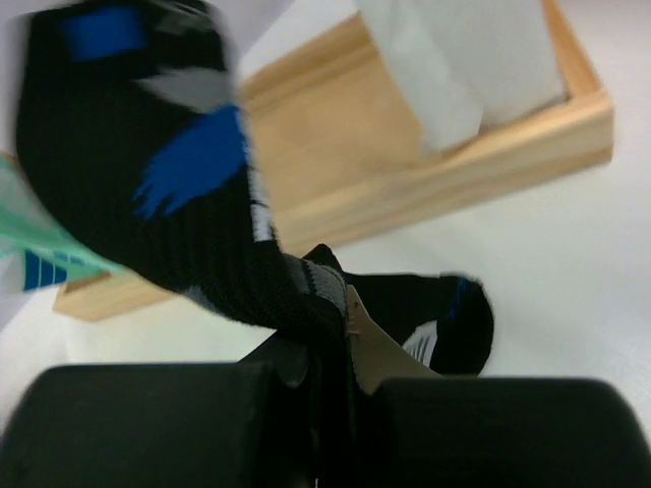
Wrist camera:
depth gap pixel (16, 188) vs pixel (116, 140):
7 in.
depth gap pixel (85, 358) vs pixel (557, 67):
10 in.
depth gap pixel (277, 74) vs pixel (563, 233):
8 in.
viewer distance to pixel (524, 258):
10 in.
